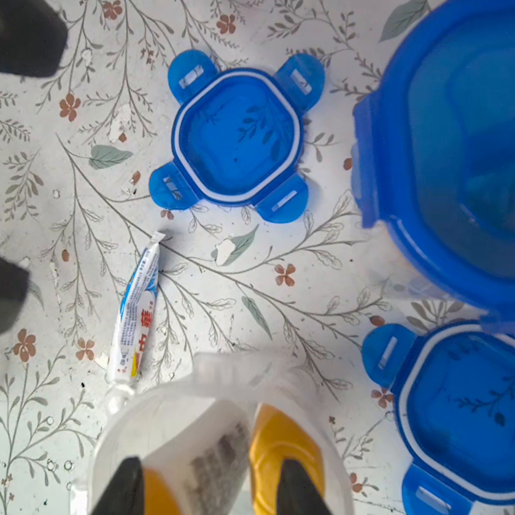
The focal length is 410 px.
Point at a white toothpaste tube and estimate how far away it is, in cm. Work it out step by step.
Location: (135, 317)
Edge pixels: (120, 383), (153, 234)
Size in the image = sqrt((153 - 120)^2 + (383 - 234)^2) = 153 px
True size: about 9.1 cm
Distance from the camera = focal length * true size / size in the image = 410 * 9.1 / 153 = 24.4 cm
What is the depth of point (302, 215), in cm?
25.8
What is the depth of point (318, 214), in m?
0.256
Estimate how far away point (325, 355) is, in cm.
24.3
